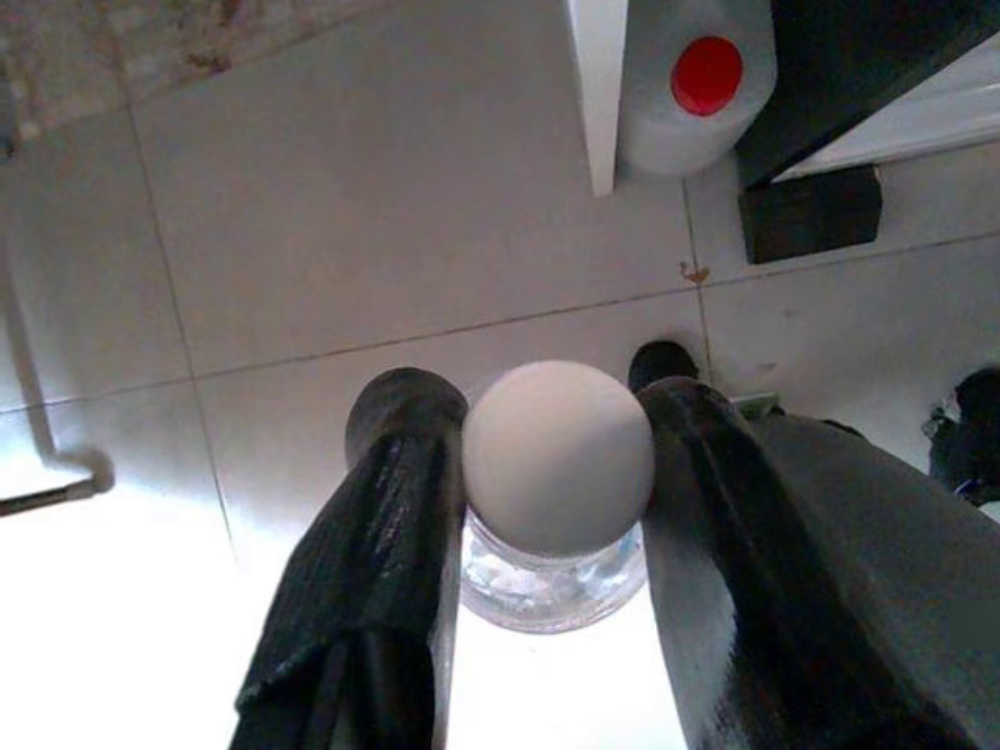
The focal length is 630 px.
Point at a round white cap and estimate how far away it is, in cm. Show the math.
Position in the image: (557, 438)
Edge pixels: (558, 361), (558, 555)
Size in pixels = 555 - 361 = 194 px
Actual size ~ 2.7 cm
Depth = focal length * actual size / size in pixels = 630 * 2.7 / 194 = 8.8 cm
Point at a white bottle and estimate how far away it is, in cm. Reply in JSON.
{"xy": [699, 74], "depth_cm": 41.6}
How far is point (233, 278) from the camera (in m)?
0.70
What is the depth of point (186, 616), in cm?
78.0
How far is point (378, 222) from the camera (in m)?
0.66
